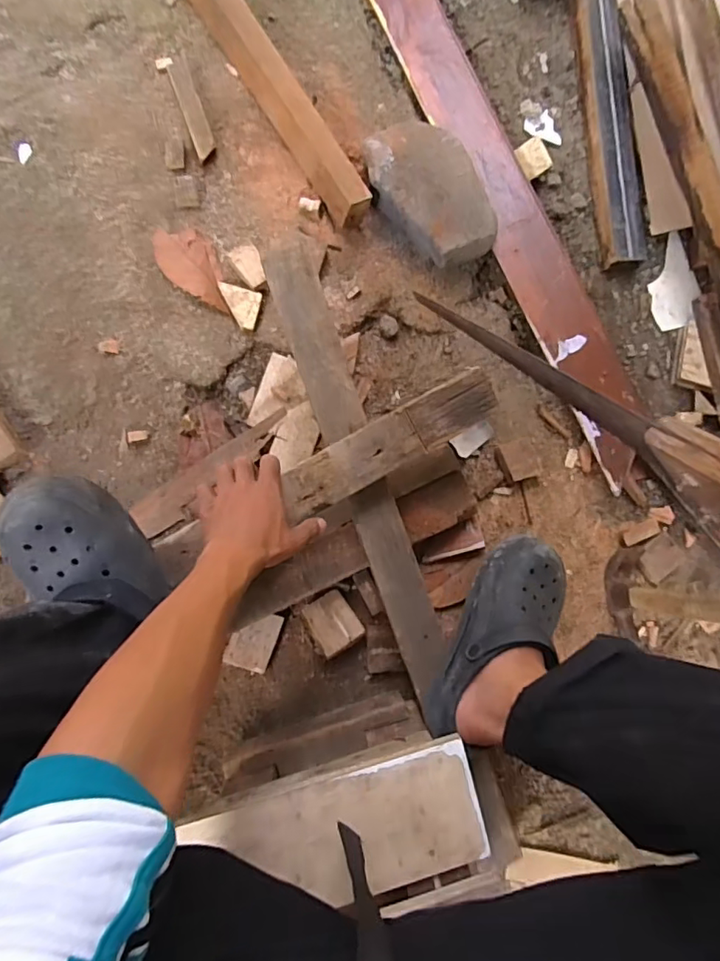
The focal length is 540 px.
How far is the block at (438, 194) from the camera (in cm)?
77.2
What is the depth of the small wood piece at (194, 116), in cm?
76.1
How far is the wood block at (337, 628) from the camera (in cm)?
70.0
